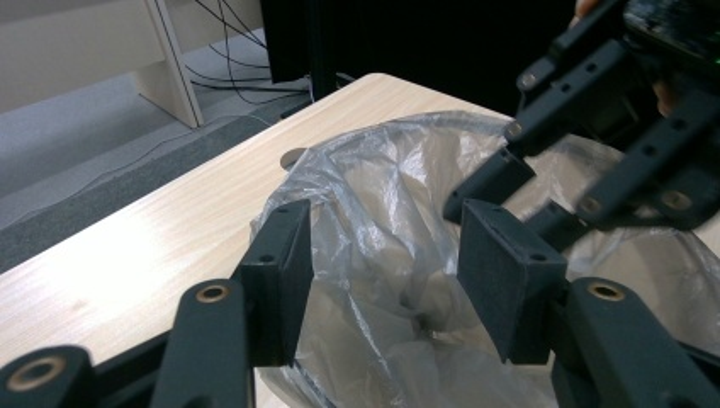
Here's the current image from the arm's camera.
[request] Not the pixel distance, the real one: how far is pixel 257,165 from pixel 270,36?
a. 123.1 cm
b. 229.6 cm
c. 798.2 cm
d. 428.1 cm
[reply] a.
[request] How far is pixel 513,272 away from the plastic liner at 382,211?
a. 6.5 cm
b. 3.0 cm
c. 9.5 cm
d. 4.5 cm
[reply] c.
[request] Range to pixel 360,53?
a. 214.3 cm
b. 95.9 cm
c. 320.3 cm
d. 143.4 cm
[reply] d.
